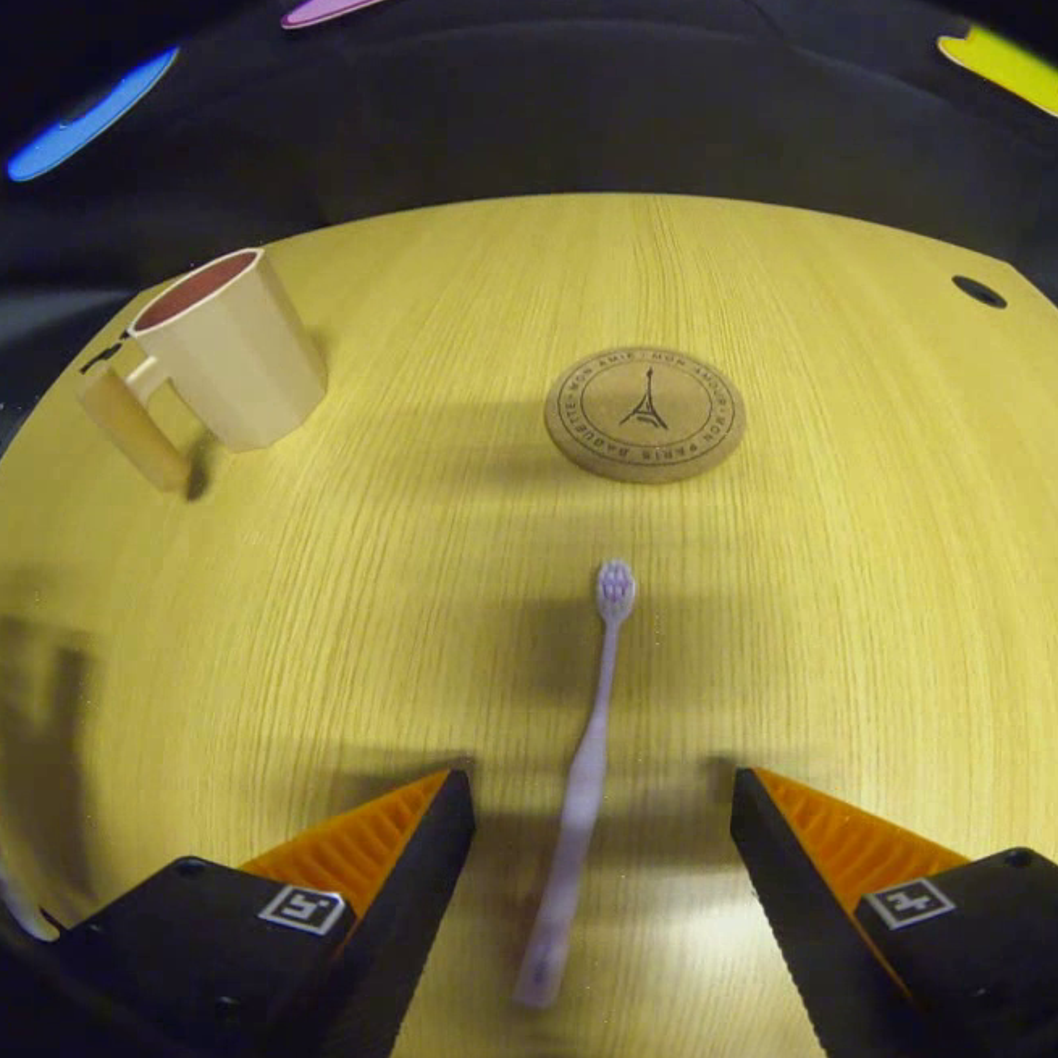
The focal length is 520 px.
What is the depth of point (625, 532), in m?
0.199
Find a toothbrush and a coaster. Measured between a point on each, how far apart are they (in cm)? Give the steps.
Toothbrush: pixel (551, 926), depth: about 12.5 cm
Coaster: pixel (645, 409), depth: about 22.9 cm
Gap in the image plane: about 21.3 cm
Depth gap = 22.9 - 12.5 = 10.4 cm
Distance = sqrt(gap in the image plane^2 + depth gap^2) = sqrt(21.3^2 + 10.4^2) = 23.7 cm
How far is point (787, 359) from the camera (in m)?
0.247
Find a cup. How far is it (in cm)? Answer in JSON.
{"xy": [222, 336], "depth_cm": 16.6}
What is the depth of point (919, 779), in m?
0.143
